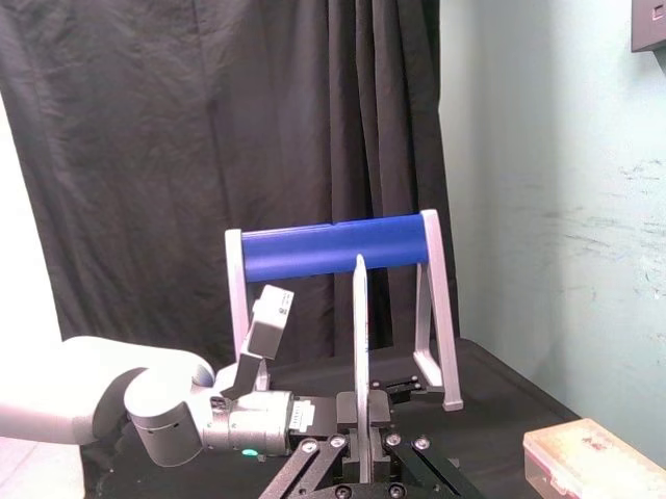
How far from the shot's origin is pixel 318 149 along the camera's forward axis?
1.124 metres

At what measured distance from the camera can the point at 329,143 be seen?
1109 mm

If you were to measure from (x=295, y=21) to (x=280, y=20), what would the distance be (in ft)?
0.154

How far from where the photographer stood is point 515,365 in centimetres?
115.3

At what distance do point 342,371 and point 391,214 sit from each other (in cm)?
36.9

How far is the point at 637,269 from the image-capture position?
72.3 cm

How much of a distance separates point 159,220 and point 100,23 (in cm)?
60.6

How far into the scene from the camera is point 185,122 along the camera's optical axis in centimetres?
121.5

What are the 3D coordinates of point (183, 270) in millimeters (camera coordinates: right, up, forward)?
(-488, -47, 1303)

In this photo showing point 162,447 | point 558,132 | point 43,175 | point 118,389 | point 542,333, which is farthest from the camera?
point 43,175

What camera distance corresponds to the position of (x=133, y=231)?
4.285ft

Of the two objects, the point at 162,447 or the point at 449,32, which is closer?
the point at 162,447

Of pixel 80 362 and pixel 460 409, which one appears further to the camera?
pixel 460 409

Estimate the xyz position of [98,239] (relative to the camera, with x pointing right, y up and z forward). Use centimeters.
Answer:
(-78.1, 5.4, 133.2)

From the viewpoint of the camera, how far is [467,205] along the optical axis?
128.2 centimetres

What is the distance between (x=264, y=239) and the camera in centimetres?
56.1

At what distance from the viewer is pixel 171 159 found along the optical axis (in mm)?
1243

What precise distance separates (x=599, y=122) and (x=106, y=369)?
2.887 ft

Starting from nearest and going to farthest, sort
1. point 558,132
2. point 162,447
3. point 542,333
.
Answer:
point 162,447 → point 558,132 → point 542,333

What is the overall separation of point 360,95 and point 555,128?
436 mm

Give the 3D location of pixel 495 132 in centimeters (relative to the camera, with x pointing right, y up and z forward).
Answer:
(42.1, 32.8, 108.1)

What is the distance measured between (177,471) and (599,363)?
81.8cm

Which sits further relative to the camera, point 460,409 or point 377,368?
point 377,368
